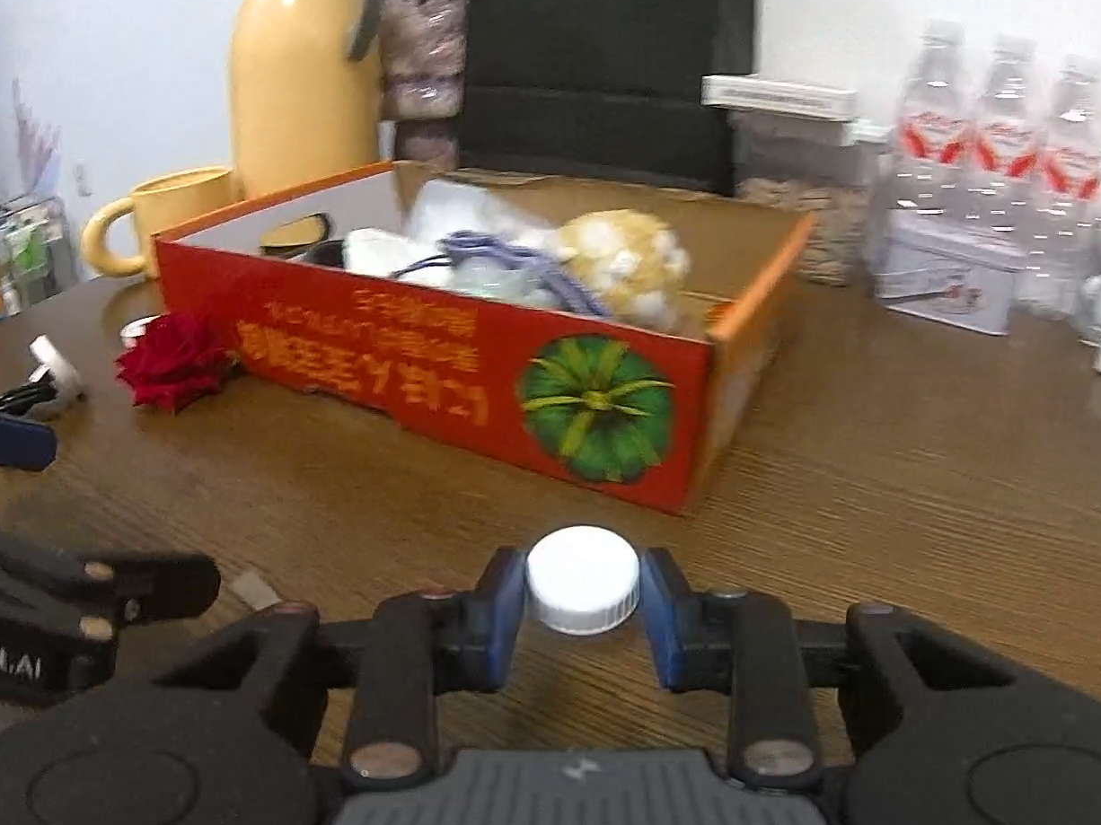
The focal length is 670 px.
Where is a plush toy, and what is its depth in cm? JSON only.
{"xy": [624, 256], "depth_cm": 28.8}
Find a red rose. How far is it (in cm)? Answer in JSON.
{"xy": [175, 362], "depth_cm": 28.6}
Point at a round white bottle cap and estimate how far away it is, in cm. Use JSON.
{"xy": [579, 568], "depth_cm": 14.5}
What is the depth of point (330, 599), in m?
0.197
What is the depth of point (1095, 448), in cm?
28.9
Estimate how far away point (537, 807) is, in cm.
5.0
